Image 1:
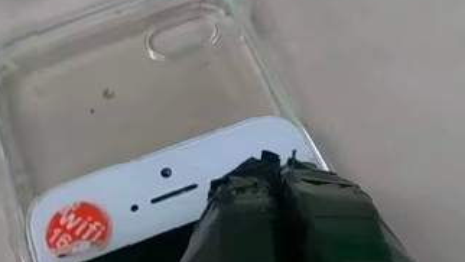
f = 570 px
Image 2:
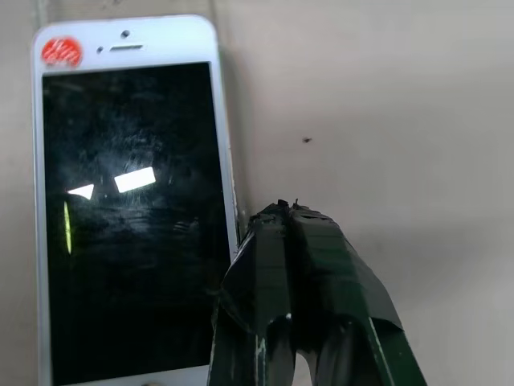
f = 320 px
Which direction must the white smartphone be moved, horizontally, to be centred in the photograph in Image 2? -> Right
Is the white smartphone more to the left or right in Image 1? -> Left
